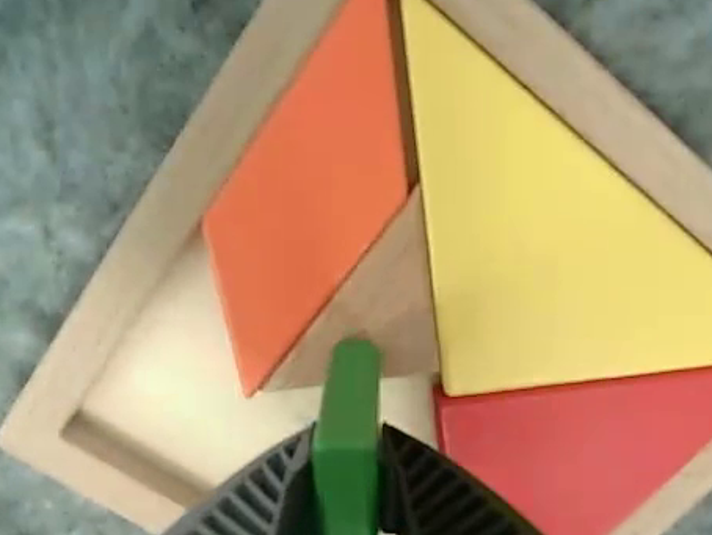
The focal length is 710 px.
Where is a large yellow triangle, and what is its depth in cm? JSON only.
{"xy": [566, 280], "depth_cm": 11.9}
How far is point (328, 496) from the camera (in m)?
0.11
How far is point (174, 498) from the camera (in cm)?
14.2
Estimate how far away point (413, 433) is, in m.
0.14
